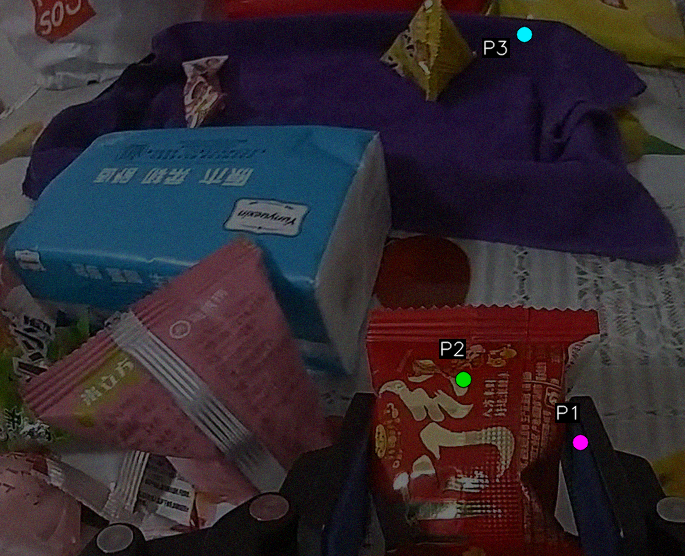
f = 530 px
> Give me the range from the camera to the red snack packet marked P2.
101 millimeters
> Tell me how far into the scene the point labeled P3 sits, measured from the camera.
333 millimeters
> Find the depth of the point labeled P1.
90 millimeters
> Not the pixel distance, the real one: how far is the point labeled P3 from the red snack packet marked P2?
321 millimeters
